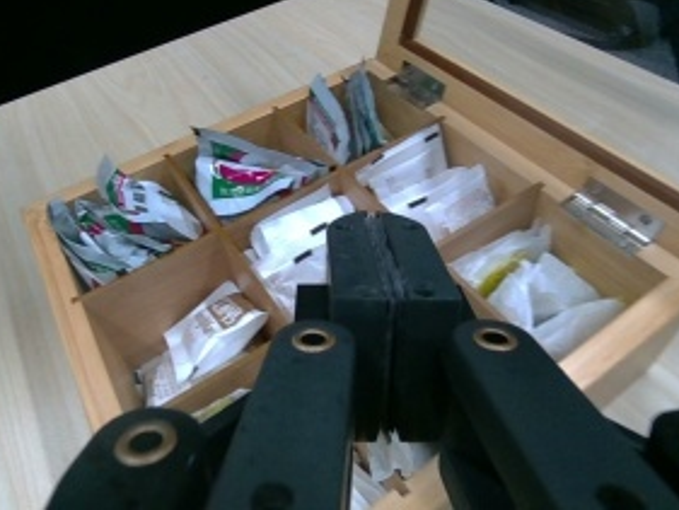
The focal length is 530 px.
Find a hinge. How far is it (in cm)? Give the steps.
Position in the image: (619, 221)
Endpoints: (601, 233), (624, 199)
Size in the image = √((624 - 601)² + (233 - 199)²) = 41 px
Physical size ≈ 1.9 cm
Distance from the camera = focal length · physical size / size in the image = 530 · 1.9 / 41 = 24.6 cm
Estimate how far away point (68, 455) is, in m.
0.26
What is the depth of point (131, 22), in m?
0.89
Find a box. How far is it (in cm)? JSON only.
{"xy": [656, 230], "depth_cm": 22.3}
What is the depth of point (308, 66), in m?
0.49
